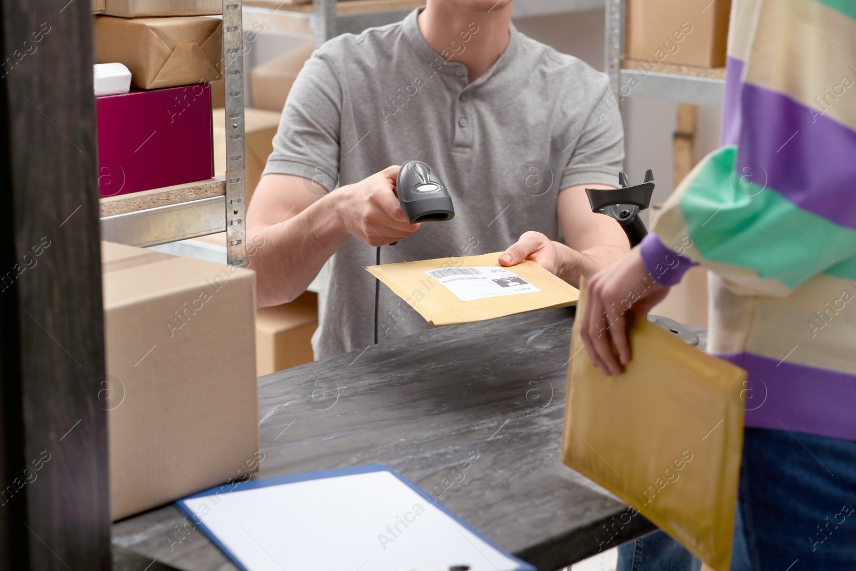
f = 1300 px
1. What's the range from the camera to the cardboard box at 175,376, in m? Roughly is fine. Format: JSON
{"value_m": 1.3}
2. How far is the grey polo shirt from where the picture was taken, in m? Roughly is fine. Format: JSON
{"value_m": 2.2}
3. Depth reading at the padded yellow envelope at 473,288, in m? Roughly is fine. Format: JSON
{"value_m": 1.6}
